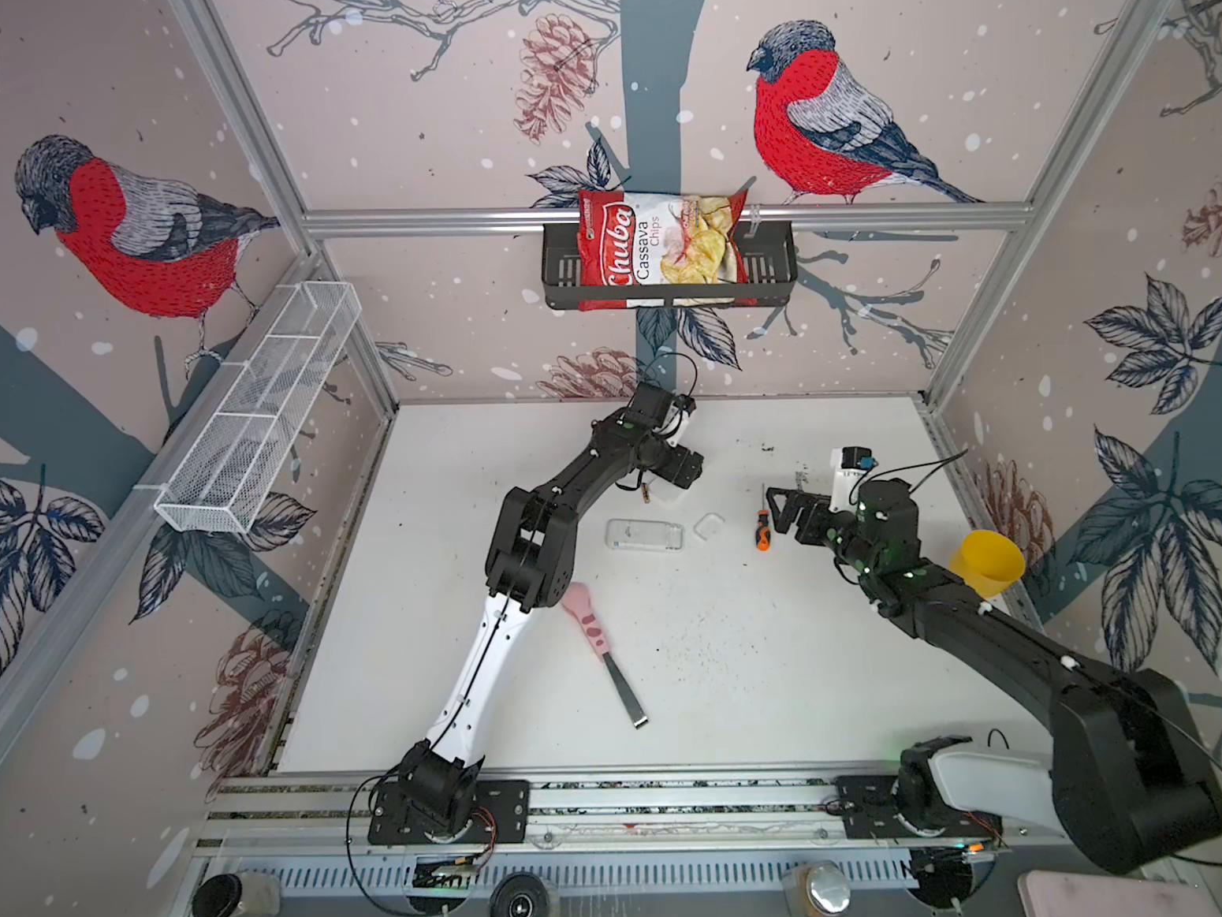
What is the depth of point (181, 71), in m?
0.726
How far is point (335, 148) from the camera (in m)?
0.884
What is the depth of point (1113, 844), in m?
0.414
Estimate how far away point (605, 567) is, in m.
0.977
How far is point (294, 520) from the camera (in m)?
0.956
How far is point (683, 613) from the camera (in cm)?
92.8
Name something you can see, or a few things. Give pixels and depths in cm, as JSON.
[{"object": "white remote grey buttons", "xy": [622, 534], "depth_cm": 100.6}, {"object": "black round speaker", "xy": [520, 907], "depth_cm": 59.2}, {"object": "pink pad corner", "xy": [1055, 905], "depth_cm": 66.0}, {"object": "black grey cylinder", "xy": [224, 901], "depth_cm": 61.0}, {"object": "silver round cap", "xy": [815, 891], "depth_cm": 60.3}, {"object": "white wire mesh shelf", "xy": [256, 402], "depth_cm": 80.3}]
